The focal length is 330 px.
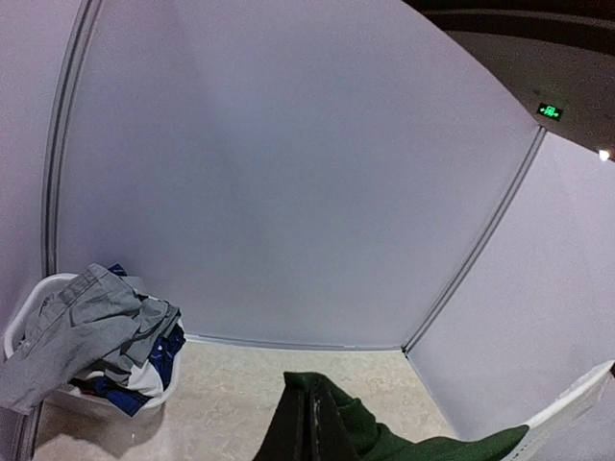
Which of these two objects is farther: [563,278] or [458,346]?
[458,346]

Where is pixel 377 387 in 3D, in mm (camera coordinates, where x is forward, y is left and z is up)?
(909, -222, -500)

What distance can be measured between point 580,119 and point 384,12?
267.0 centimetres

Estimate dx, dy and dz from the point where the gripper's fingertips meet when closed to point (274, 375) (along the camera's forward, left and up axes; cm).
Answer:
(72.2, 8.3, -34.9)

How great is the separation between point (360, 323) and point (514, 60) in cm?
260.3

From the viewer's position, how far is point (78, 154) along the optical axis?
52.0 centimetres

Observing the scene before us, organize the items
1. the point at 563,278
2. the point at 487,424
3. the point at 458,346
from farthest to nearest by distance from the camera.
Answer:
the point at 458,346 → the point at 487,424 → the point at 563,278

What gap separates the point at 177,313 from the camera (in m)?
0.627

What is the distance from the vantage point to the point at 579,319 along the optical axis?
63.3cm

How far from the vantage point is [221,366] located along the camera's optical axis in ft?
2.511

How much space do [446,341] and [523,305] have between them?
0.321m

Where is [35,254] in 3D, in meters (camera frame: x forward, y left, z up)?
(0.517, 0.560, -0.061)

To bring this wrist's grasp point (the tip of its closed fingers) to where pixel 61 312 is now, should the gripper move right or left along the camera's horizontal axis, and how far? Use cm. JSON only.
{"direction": "left", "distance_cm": 41.7}

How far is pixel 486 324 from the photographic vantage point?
90.8 centimetres

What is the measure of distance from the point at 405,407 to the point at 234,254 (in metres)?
0.696

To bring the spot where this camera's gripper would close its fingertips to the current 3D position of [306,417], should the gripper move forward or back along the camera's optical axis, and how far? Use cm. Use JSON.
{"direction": "back", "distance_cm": 1.9}

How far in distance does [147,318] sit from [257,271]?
0.982 ft

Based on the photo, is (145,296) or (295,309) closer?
(145,296)

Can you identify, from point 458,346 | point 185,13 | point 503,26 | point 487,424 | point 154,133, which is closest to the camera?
point 185,13

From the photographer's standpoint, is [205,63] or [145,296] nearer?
[205,63]

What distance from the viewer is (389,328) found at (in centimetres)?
107.1

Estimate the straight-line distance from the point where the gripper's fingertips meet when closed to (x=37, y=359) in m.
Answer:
0.504

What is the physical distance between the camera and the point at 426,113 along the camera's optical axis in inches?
27.60

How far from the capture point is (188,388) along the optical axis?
0.662 meters

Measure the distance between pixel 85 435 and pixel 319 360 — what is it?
67.5cm

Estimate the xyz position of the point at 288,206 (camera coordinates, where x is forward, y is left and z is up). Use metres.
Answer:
(0.720, 0.036, 0.041)

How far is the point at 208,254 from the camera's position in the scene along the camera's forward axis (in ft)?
2.356
